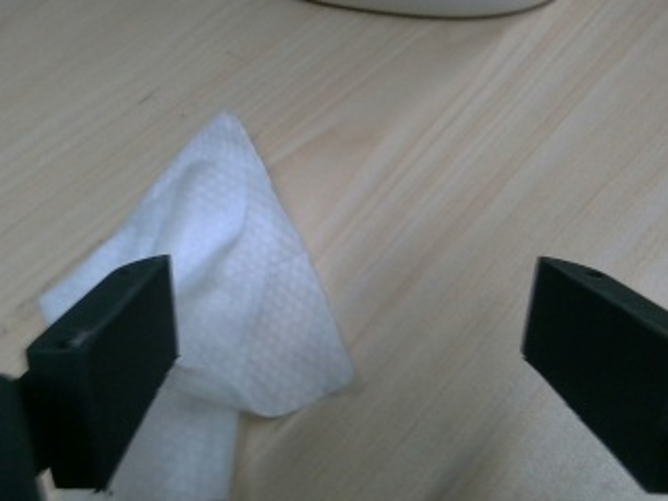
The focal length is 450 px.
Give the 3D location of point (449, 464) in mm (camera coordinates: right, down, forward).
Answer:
(30, 56, 120)

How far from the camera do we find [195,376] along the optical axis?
0.127 meters

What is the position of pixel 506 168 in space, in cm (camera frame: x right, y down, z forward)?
(6.1, -2.9, 16.4)

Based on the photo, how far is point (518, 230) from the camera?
0.496ft

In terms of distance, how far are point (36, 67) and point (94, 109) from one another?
63mm

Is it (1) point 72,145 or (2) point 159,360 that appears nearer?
(2) point 159,360

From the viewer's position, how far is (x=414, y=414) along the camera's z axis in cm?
12.7

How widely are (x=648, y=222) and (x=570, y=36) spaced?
9.4 cm

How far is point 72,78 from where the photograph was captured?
0.227 m

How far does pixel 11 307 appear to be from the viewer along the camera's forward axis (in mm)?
160

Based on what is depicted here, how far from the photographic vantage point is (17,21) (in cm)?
26.6

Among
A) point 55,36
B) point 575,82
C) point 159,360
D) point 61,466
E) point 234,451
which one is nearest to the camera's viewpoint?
point 61,466

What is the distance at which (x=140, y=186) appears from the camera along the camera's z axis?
0.595ft

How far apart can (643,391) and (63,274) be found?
0.176 metres

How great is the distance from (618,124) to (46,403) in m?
0.191

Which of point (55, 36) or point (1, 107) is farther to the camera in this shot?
point (55, 36)

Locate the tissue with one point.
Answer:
[228,282]

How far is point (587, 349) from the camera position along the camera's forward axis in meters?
0.082
